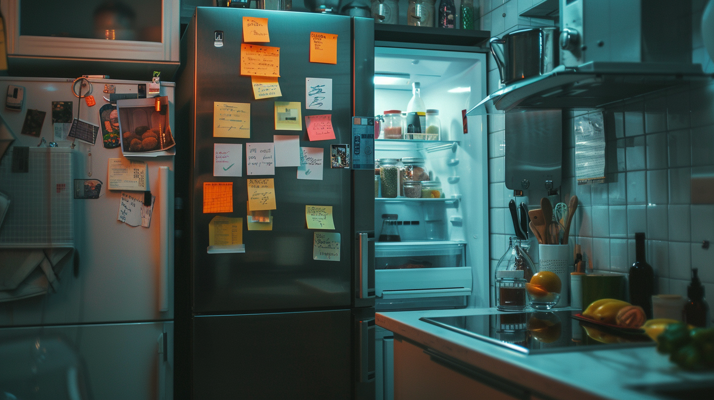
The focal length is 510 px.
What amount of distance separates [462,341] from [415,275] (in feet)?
3.84

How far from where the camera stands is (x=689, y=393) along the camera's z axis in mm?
878

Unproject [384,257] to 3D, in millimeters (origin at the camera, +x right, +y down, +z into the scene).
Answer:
(127, 269, 2391)

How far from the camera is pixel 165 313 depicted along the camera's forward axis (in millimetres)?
1894

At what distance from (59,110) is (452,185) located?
5.73ft

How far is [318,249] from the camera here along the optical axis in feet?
6.39

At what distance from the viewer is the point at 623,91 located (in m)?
1.52

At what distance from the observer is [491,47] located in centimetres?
152

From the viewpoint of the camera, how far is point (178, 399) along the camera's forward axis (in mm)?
2178

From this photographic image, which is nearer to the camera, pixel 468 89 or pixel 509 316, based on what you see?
pixel 509 316

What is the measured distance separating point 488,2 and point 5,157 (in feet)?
7.04

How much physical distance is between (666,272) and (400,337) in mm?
796

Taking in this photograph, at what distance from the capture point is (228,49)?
1.90m

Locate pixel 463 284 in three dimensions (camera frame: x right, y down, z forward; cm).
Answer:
(51, 40, 245)

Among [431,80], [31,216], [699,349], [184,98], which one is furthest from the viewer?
[431,80]

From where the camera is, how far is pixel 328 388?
76.4 inches

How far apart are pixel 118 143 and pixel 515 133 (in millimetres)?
1537

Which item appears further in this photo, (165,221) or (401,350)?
(165,221)

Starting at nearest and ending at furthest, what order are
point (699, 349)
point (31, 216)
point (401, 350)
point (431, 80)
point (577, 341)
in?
1. point (699, 349)
2. point (577, 341)
3. point (401, 350)
4. point (31, 216)
5. point (431, 80)

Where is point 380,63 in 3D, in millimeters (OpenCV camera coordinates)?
(115, -658, 2479)

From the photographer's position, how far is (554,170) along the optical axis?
1936 millimetres

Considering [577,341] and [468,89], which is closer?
[577,341]

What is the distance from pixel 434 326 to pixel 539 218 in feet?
2.32
